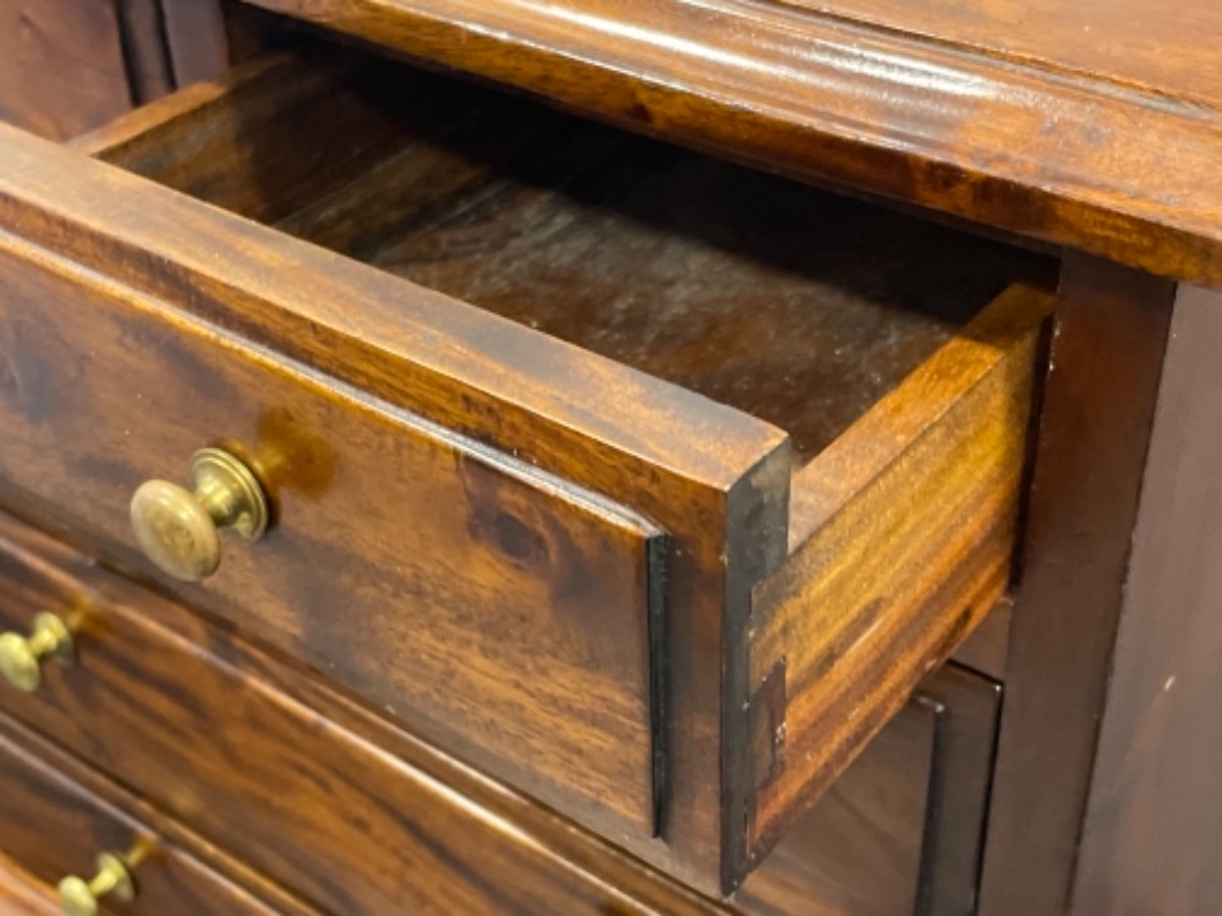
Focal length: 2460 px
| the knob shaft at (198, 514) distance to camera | 67.5 cm. |
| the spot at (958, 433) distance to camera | 66.8 cm. |
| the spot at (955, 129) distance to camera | 64.0 cm. |
